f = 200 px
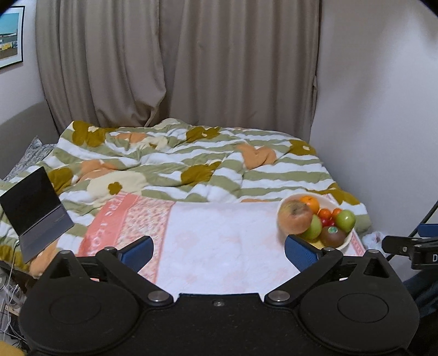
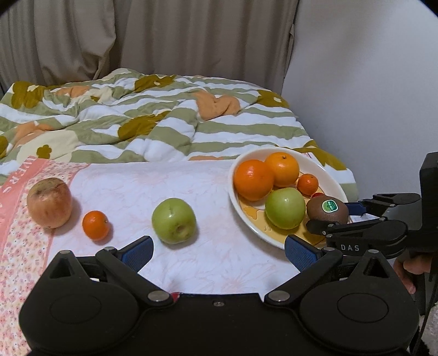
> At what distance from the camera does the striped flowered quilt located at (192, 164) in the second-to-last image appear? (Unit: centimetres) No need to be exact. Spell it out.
One hundred one centimetres.
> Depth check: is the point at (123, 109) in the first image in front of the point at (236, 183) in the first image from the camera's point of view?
Nope.
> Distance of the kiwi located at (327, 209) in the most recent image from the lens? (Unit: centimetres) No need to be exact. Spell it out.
Twenty-three centimetres.
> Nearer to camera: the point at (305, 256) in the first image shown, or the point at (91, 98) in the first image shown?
The point at (305, 256) in the first image shown.
